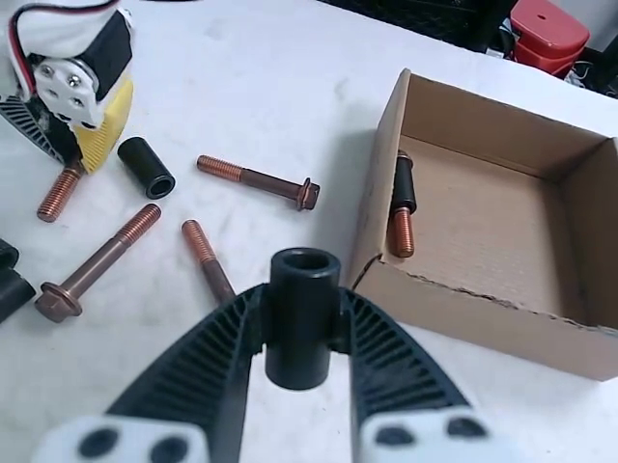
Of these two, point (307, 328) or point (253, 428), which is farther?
point (253, 428)

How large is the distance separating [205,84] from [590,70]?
249.1 centimetres

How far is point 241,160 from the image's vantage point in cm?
27.6

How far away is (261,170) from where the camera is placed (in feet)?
0.902

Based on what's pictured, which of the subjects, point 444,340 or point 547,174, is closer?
point 444,340

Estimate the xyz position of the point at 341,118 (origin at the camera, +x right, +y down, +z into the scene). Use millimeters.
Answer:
(17, -84, 321)

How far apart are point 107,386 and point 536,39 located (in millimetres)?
1299

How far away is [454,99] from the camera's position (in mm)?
290

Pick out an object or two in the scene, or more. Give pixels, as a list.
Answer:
- cardboard box (379,158)

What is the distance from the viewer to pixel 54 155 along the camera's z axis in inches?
9.23

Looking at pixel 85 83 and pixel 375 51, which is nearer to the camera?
pixel 85 83

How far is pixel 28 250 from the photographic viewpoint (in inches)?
8.35

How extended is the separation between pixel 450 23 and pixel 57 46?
2.078 feet

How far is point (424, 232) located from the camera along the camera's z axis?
273mm

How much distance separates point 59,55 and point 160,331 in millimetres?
122

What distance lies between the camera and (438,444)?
7.4cm

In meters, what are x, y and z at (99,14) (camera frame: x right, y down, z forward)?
(-0.081, -0.081, 0.162)

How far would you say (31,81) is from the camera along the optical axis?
167 mm
